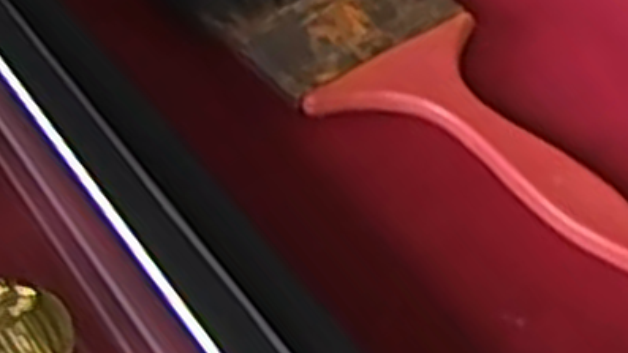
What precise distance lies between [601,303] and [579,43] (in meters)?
0.148

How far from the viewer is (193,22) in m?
0.478

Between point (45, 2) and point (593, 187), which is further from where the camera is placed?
point (45, 2)

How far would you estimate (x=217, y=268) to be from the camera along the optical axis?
41.8 centimetres

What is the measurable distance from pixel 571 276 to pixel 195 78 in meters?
0.167

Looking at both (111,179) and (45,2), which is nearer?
(111,179)

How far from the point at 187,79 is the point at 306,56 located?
4.7 centimetres

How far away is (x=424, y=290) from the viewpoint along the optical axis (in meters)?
0.399

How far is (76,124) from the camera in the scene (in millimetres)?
447

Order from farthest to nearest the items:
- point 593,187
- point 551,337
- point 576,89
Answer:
point 576,89 → point 593,187 → point 551,337

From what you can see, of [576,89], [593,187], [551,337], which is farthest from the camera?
[576,89]

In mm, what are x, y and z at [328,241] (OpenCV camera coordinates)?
(5, 23, 414)

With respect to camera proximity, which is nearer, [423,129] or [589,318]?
[589,318]

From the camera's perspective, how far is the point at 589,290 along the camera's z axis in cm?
38.6

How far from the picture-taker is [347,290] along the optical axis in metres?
0.405

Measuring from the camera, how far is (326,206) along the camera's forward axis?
42.2cm

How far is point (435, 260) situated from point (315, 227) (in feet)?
0.149

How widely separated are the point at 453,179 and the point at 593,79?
0.090 meters

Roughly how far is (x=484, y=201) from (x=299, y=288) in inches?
2.86

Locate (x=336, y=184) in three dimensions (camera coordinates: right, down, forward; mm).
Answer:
(8, 3, 428)

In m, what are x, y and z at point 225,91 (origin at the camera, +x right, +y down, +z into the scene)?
(-0.034, -0.033, 0.458)

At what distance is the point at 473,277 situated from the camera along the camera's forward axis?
396mm

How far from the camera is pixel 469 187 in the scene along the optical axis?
42.1 cm
